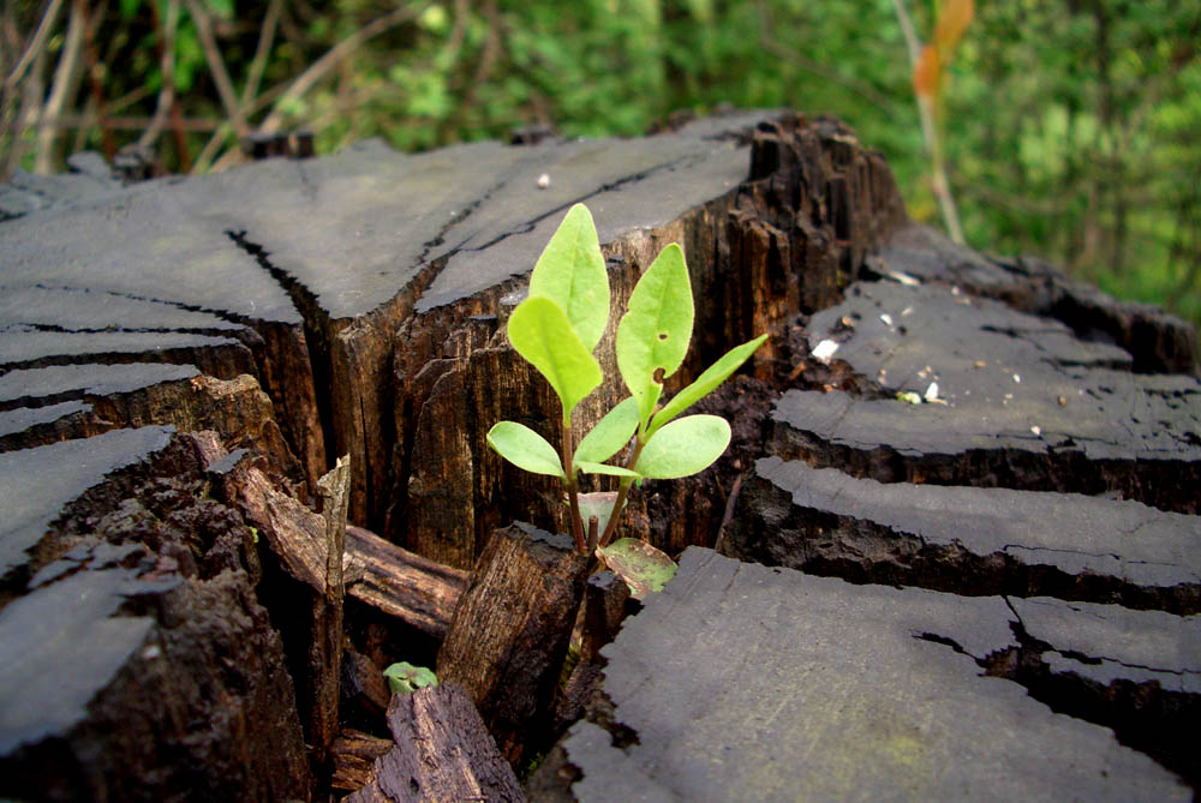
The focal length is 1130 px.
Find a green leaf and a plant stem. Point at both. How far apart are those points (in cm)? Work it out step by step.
Green leaf: pixel (656, 329), depth ≈ 30.2 cm
Plant stem: pixel (573, 489), depth ≈ 31.0 cm
Difference in the image plane ≈ 4.9 cm
Depth difference = 31.0 − 30.2 = 0.8 cm
Total distance = √(difference in the image plane² + depth difference²) = √(4.9² + 0.8²) = 5.0 cm
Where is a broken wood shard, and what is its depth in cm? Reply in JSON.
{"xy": [329, 615], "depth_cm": 31.0}
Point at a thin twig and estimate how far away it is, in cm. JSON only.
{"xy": [728, 511], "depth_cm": 33.9}
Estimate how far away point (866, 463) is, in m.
0.33
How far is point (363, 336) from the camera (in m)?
0.34
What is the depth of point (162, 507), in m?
0.28
